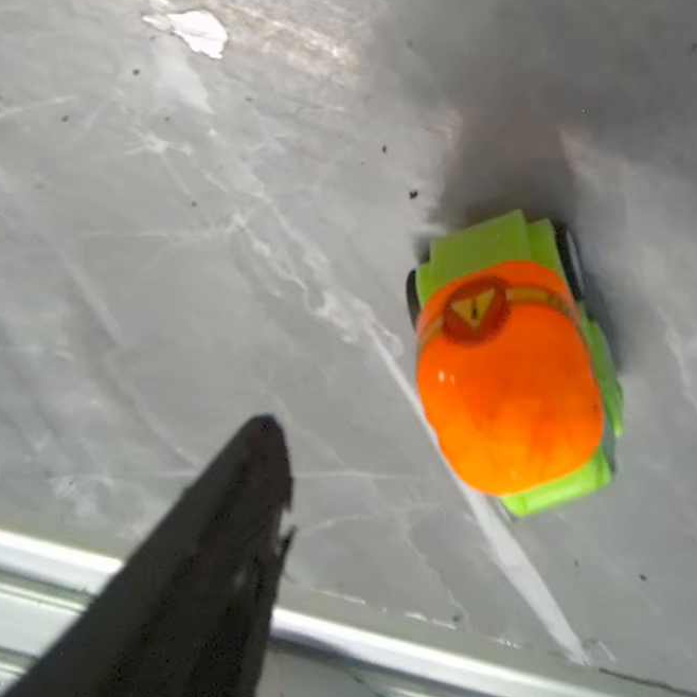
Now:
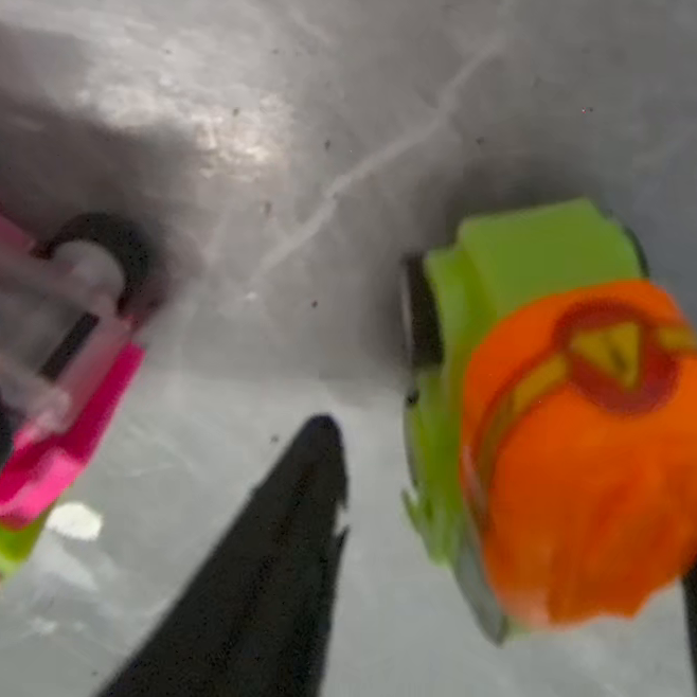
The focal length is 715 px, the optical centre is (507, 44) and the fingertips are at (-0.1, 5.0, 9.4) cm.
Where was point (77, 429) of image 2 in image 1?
out of view
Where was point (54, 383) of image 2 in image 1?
out of view
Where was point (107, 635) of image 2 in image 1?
[211, 162]
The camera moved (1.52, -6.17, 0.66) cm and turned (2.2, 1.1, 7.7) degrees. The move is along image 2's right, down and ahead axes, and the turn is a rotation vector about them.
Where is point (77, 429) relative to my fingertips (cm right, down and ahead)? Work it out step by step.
Match in image 1: out of view, so can't triangulate
Depth by eye ≈ 8.5 cm
Right of the camera ≈ -5.1 cm
Down from the camera ≈ 4.3 cm
From the fingertips = (right, down, depth) - fingertips = (-5.1, 4.3, 8.5) - (-0.1, 5.0, 9.4) = (-5.0, -0.7, -0.9) cm
Would the fingertips close on that exact spot? no
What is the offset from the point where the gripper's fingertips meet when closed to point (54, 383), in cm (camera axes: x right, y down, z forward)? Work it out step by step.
Match in image 1: out of view, so can't triangulate
Depth by eye ≈ 8.0 cm
Right of the camera ≈ -5.1 cm
Down from the camera ≈ 3.6 cm
From the fingertips = (right, down, depth) - fingertips = (-5.1, 3.6, 8.0) - (-0.1, 5.0, 9.4) = (-5.0, -1.4, -1.4) cm
Would the fingertips close on that exact spot? no
